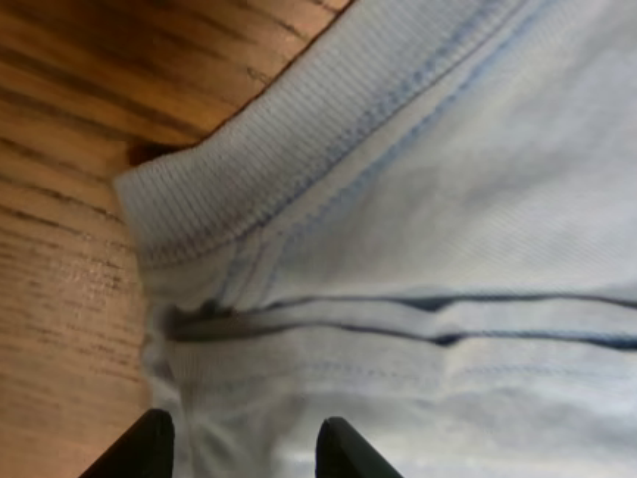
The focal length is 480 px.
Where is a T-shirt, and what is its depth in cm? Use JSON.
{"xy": [428, 240], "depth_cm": 9.8}
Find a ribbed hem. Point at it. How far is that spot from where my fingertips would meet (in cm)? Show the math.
Where the fingertips would meet: pixel (244, 435), depth ≈ 9.5 cm
Ribbed hem: pixel (203, 196), depth ≈ 9.2 cm
Ahead = object depth - fingertip depth = 9.2 - 9.5 = -0.3 cm
Right of the fingertips ≈ -0.8 cm
Down from the fingertips ≈ -4.7 cm
Straight-line distance = √(ahead² + right² + down²) = √((-0.3)² + (-0.8)² + (-4.7)²) = 4.8 cm
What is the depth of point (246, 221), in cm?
9.5
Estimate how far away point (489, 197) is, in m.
0.095
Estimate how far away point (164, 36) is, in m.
0.077
